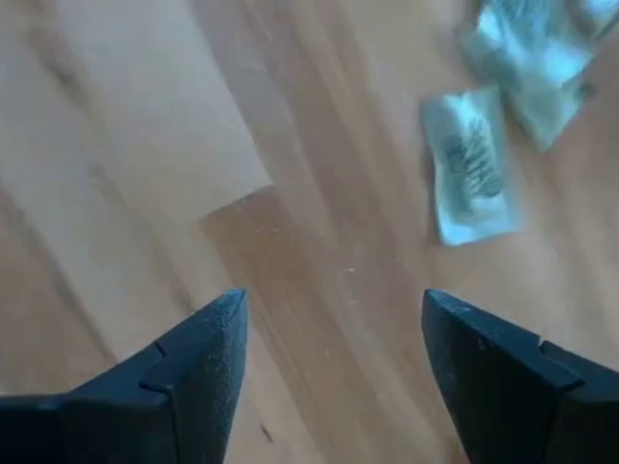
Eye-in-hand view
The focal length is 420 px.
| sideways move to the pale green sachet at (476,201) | Right 64 mm. |
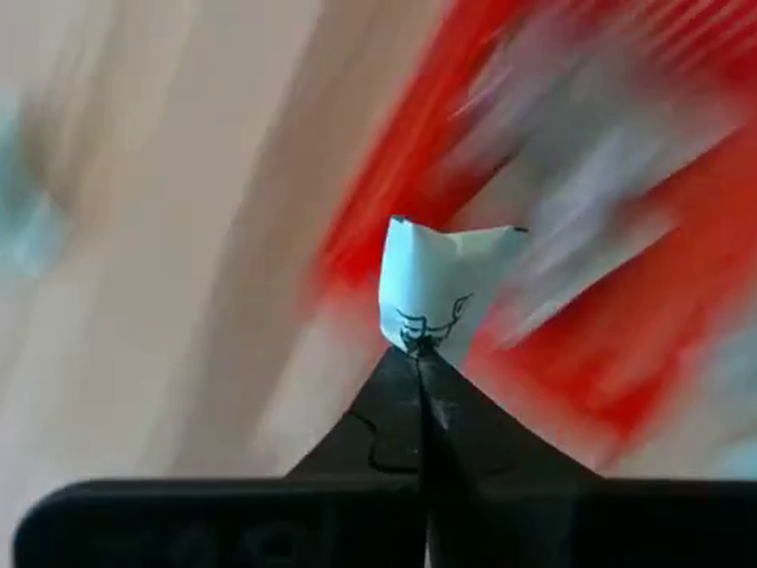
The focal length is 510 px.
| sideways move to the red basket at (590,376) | Right 79 mm. |
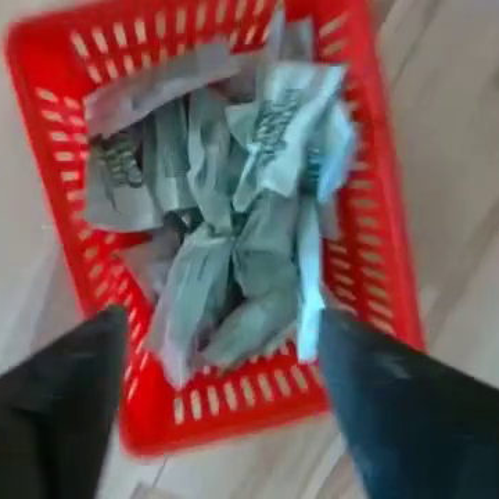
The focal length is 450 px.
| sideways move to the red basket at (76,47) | Left 47 mm. |
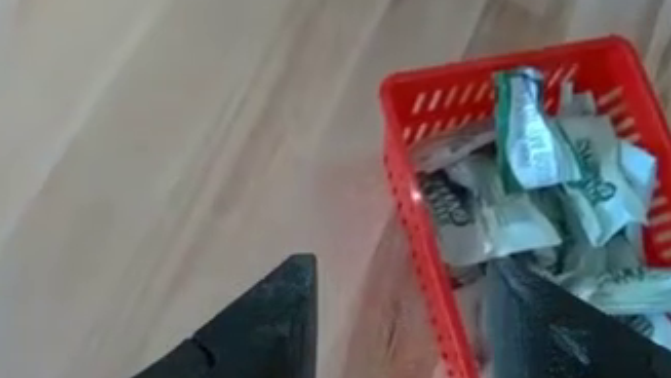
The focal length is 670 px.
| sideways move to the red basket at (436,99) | Right 23 mm. |
